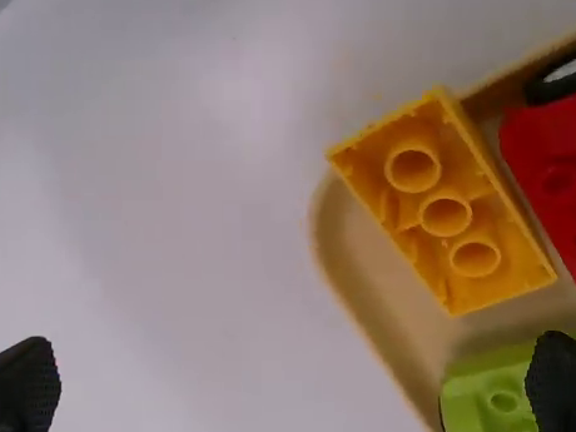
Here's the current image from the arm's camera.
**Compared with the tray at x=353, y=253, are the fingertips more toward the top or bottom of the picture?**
Bottom

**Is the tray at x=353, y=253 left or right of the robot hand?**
Right

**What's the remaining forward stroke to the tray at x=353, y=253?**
65 mm

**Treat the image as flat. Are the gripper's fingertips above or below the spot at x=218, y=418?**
Above

